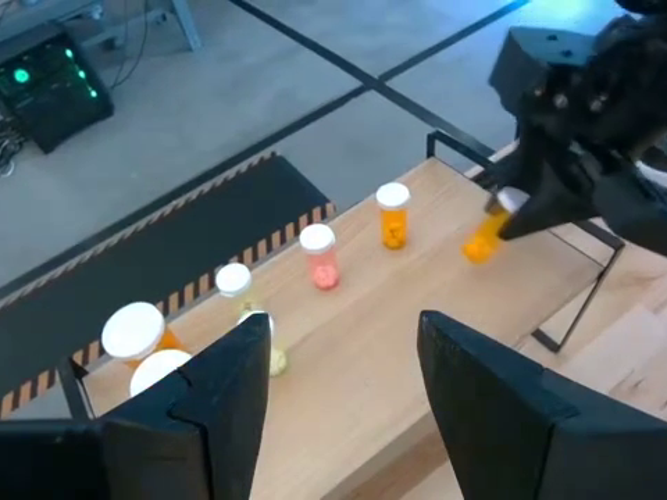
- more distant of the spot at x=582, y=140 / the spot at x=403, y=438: The spot at x=403, y=438.
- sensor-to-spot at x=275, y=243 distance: 1.68 m.
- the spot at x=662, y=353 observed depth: 0.48 m.
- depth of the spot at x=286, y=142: 2.07 m.
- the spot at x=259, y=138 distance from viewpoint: 2.12 m.
